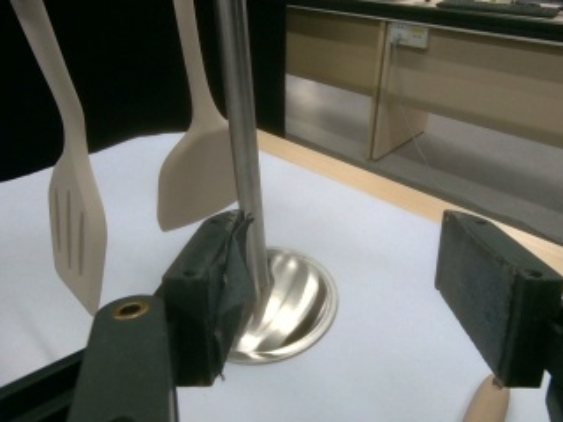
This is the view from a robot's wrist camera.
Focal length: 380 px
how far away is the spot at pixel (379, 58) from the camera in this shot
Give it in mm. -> About 1702 mm
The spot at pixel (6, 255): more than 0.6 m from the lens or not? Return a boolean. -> False
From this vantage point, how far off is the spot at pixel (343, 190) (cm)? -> About 53.4 cm
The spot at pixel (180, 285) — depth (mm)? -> About 65 mm
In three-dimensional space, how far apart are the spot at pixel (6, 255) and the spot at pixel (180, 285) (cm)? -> About 46.1 cm
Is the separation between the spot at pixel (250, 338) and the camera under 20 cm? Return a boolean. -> False
